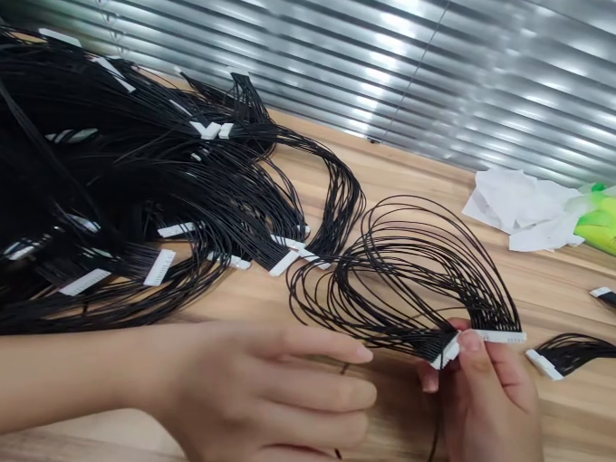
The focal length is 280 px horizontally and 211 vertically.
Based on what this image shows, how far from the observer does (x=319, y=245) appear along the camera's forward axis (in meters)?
0.262

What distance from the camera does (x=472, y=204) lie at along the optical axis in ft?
1.120

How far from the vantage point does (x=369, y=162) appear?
372mm

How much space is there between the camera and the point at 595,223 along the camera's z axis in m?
0.294

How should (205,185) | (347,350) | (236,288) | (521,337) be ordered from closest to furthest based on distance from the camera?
(347,350), (521,337), (236,288), (205,185)

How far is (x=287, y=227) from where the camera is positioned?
0.866 feet

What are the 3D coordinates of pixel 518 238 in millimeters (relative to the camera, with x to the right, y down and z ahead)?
(239, 11, 286)

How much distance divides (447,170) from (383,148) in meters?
0.101

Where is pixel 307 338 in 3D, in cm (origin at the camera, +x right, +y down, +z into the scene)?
(0.0, 5.5, 10.9)

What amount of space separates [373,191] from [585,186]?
292 millimetres

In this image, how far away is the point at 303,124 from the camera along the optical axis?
41.8 cm

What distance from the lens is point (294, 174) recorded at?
335 mm

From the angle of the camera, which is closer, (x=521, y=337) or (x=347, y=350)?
(x=347, y=350)

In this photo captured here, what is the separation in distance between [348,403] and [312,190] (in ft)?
0.848

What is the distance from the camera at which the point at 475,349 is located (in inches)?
5.94

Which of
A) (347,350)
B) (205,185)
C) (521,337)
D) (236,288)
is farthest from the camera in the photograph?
(205,185)

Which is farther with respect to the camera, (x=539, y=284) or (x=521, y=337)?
(x=539, y=284)

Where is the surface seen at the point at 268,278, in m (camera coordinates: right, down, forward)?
(-0.031, 0.051, 0.241)

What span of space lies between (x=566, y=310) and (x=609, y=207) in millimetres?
199

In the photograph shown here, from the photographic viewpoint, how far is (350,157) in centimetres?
37.6

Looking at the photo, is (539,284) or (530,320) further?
(539,284)

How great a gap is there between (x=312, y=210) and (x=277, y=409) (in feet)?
0.736

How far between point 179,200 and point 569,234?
1.351 ft
